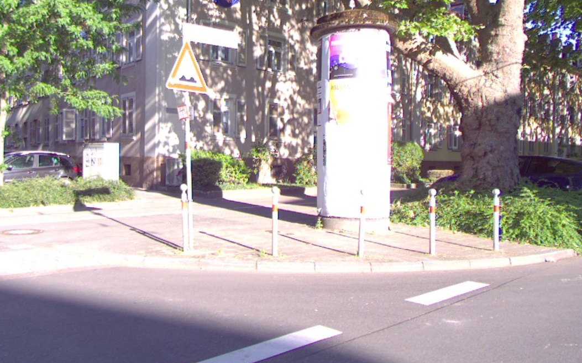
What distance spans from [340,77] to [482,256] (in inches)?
161

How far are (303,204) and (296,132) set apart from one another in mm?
10731

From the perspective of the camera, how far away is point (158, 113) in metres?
20.0

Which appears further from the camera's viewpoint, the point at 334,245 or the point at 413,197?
the point at 413,197

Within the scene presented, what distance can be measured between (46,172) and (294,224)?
11148 mm

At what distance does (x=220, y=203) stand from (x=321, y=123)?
5426 millimetres

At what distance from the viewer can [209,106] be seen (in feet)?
71.5

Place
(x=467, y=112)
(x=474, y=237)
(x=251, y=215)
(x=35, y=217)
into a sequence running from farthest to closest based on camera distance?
(x=467, y=112), (x=251, y=215), (x=35, y=217), (x=474, y=237)

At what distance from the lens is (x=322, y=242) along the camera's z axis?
910 cm

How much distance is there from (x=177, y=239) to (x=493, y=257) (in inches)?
185

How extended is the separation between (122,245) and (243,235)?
2238mm

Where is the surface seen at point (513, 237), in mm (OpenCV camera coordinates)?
(3859, 937, 10542)

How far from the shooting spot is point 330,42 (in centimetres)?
1080

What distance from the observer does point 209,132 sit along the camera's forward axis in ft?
71.8

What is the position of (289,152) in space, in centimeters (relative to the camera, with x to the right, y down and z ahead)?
(-12, -129, 2563)

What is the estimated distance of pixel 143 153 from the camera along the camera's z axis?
21.1 meters

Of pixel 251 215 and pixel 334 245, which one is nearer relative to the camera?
pixel 334 245

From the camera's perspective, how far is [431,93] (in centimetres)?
3656

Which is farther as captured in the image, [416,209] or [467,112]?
[467,112]

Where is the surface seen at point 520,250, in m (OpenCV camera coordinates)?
(3.45, 1.01, 9.16)

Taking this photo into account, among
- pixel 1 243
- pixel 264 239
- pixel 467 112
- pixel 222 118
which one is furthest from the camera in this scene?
pixel 222 118

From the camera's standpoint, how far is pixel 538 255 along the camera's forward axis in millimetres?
9075

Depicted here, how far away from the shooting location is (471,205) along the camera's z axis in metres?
11.8
